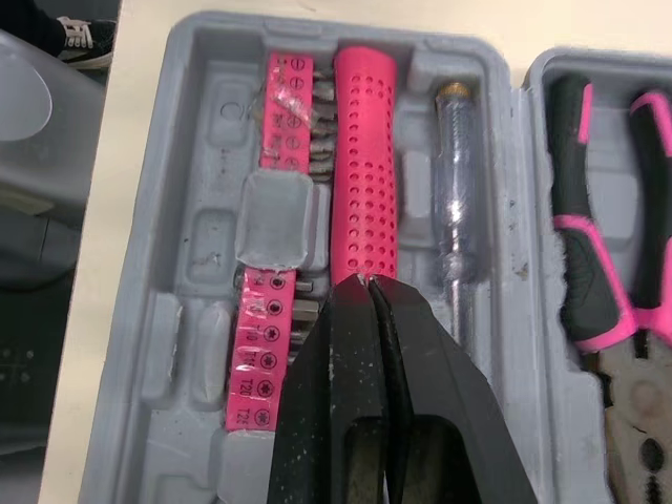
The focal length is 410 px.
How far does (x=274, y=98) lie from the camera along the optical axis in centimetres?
13.8

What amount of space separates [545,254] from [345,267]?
6.3 cm

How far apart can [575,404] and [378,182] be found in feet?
0.295

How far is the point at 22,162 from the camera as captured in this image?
223mm

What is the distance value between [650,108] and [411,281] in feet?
0.359

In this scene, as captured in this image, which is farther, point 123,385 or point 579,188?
point 579,188

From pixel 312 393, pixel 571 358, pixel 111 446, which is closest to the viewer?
pixel 312 393

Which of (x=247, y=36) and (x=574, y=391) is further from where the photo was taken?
(x=247, y=36)

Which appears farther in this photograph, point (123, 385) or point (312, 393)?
point (123, 385)

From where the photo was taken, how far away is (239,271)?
12.6 cm

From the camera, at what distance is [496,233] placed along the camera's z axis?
0.420 ft

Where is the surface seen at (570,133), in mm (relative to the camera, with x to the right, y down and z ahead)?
(81, -42, 141)

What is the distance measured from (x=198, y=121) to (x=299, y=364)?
113mm

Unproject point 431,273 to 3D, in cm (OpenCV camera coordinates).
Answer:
(3.2, 0.6, 13.8)

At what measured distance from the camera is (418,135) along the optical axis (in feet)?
0.486

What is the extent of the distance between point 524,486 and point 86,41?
43.93 inches

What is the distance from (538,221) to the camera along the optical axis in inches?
5.16

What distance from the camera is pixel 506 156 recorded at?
134 millimetres

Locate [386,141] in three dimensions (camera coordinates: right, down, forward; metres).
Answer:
(0.017, -0.038, 0.138)

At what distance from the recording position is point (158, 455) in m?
0.117

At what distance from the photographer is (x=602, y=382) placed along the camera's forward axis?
0.415ft

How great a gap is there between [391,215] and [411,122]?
4.2 centimetres

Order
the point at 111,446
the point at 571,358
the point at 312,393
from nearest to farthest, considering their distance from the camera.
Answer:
the point at 312,393 → the point at 111,446 → the point at 571,358
